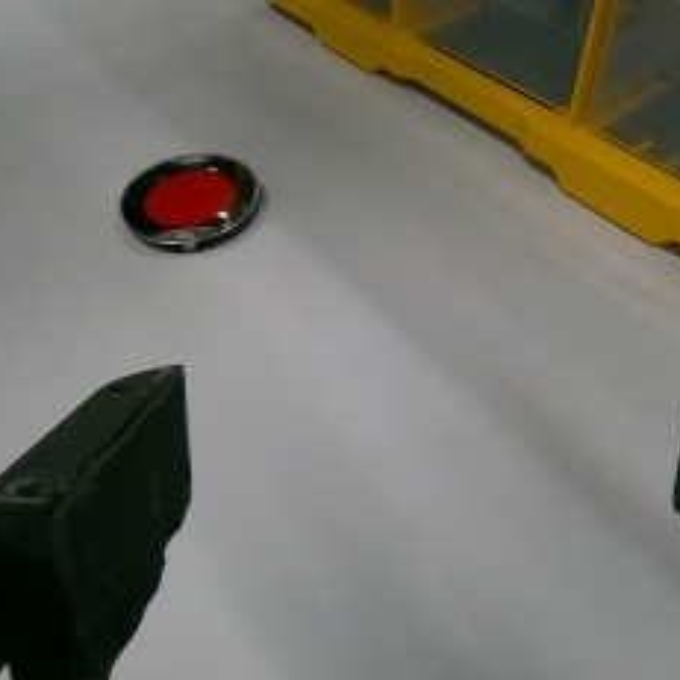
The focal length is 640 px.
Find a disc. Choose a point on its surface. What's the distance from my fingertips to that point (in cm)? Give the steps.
Where the fingertips would meet: pixel (420, 390), depth ≈ 11.2 cm
Disc: pixel (189, 201), depth ≈ 28.8 cm
Forward = object depth − fingertip depth = 28.8 − 11.2 = 17.6 cm
Right of the fingertips ≈ -9.0 cm
Down from the fingertips ≈ -7.5 cm
Total distance = √(forward² + right² + down²) = √(17.6² + (-9.0)² + (-7.5)²) = 21.1 cm
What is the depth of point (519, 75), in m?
0.300
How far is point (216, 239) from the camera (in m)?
0.278
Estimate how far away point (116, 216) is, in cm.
29.6
